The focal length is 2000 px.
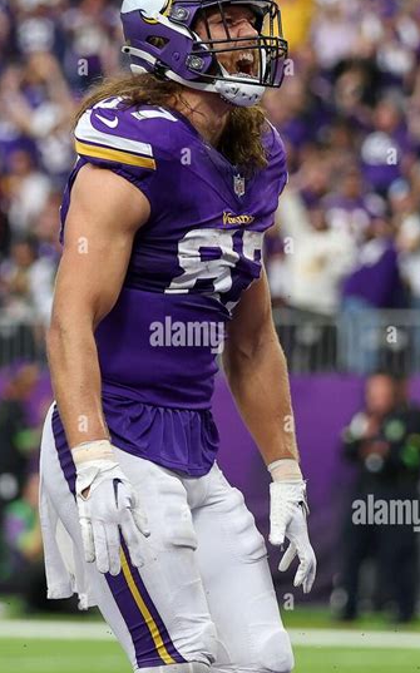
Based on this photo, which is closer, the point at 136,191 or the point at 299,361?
the point at 136,191

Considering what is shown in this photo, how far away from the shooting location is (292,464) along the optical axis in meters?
5.28

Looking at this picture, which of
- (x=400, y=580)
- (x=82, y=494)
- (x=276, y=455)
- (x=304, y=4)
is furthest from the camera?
(x=304, y=4)

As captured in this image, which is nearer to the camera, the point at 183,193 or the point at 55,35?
the point at 183,193

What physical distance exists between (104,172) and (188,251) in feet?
0.99

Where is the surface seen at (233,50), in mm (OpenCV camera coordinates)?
(57, -690, 4844)

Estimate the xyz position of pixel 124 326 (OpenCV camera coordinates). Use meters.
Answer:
(-0.20, -0.02, 4.74)

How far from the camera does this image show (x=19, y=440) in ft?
45.1

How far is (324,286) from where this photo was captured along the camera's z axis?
13.5m

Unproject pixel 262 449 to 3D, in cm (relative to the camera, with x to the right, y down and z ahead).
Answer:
(14, 30, 531)

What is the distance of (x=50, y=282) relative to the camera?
47.4ft

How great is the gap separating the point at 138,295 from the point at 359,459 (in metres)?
8.64

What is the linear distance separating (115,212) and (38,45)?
12421 millimetres

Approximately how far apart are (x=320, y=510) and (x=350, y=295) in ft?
5.01

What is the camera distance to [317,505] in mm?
13775

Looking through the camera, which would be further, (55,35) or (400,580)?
(55,35)

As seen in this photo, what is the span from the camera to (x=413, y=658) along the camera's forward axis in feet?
37.2

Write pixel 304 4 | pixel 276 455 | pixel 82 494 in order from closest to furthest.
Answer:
pixel 82 494
pixel 276 455
pixel 304 4

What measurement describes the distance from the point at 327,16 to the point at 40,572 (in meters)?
4.89

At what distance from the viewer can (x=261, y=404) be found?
5.27 meters

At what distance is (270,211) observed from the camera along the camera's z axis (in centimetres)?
498

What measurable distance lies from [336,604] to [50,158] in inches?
176

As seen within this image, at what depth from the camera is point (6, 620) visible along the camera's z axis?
13426 millimetres
